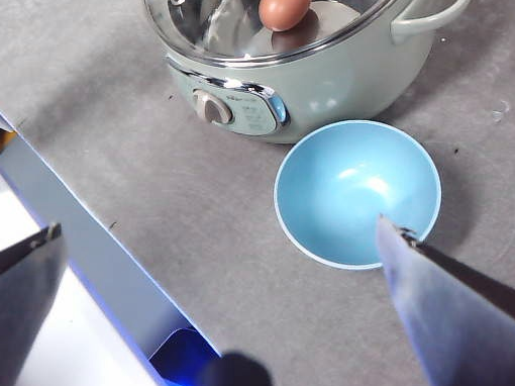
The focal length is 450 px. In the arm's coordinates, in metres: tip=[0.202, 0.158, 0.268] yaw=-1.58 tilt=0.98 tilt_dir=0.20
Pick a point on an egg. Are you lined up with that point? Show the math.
Egg: pixel (284, 5)
Where the gripper would land if lowered straight down: (322, 366)
Error right in the picture ~ 0.005 m (as if seen from straight overhead; perspective puts the point's pixel left of the landing spot)
Error up in the picture ~ 0.281 m
Picture right, in the arm's axes = (cos(yaw), sin(yaw)) = (cos(-1.58), sin(-1.58)) = (-0.009, -1.000)
Picture up, in the arm's axes = (-sin(yaw), cos(yaw)) = (1.000, -0.009)
Move = error right * picture right + error up * picture up = 0.005 * (-0.009, -1.000) + 0.281 * (1.000, -0.009) = (0.281, -0.008) m
Target = tip + move = (0.202, 0.158) + (0.281, -0.008) = (0.483, 0.150) m
Distance to move = sqrt(0.281**2 + (-0.008)**2) = 0.281 m
Lined up (within 0.02 m)? 0.281 >= 0.02, so no
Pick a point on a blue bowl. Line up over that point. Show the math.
Blue bowl: pixel (353, 172)
Where the gripper would land if lowered straight down: (322, 366)
Error right in the picture ~ 0.045 m
Error up in the picture ~ 0.147 m
Picture right, in the arm's axes = (cos(yaw), sin(yaw)) = (cos(-1.58), sin(-1.58)) = (-0.009, -1.000)
Picture up, in the arm's axes = (-sin(yaw), cos(yaw)) = (1.000, -0.009)
Move = error right * picture right + error up * picture up = 0.045 * (-0.009, -1.000) + 0.147 * (1.000, -0.009) = (0.147, -0.046) m
Target = tip + move = (0.202, 0.158) + (0.147, -0.046) = (0.349, 0.112) m
Distance to move = sqrt(0.147**2 + (-0.046)**2) = 0.154 m
Lined up already (within 0.02 m)? 0.154 >= 0.02, so no
